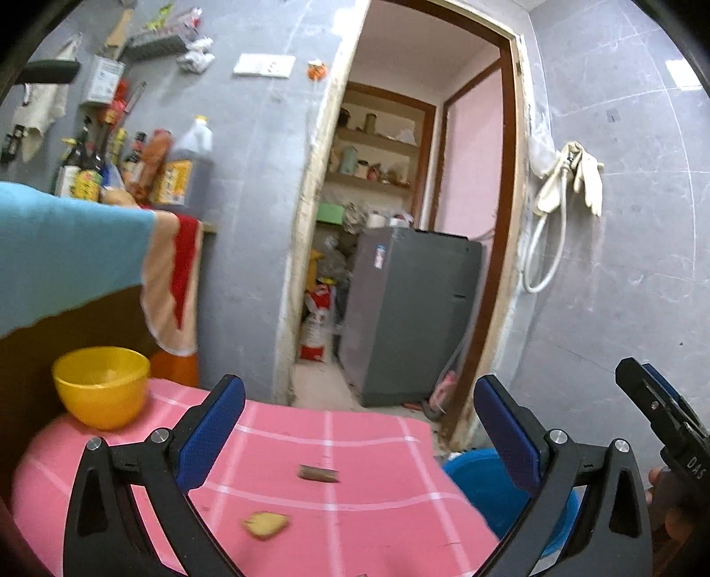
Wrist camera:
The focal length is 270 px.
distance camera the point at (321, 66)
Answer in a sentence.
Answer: Relative to the camera, the point at (321, 66) sits at a depth of 565 millimeters.
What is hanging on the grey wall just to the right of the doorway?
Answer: Pale gloves and a whitish hose
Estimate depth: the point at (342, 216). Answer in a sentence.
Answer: Along the camera's viewing axis, the point at (342, 216) is 1797 millimeters out.
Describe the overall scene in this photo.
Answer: A pink surface with a white grid pattern lies in front of an open doorway, with two small objects and a yellow bowl on it. Bottles stand on a shelf at the left, and a large grey cabinet-like appliance and shelves are visible through the doorway. Black gripper fingers with blue pads frame the lower part of the view.
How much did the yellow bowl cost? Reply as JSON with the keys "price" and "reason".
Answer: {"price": null, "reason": "The photo does not show what the bowl cost, so I can't tell."}
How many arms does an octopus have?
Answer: An octopus has eight arms.
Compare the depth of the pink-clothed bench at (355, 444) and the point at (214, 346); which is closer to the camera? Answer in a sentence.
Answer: Between the pink-clothed bench at (355, 444) and the point at (214, 346), the lens is nearest to the pink-clothed bench at (355, 444).
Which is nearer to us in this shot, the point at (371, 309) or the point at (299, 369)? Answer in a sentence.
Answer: In this photo, of the point at (371, 309) and the point at (299, 369), the one closer to the camera is the point at (371, 309).
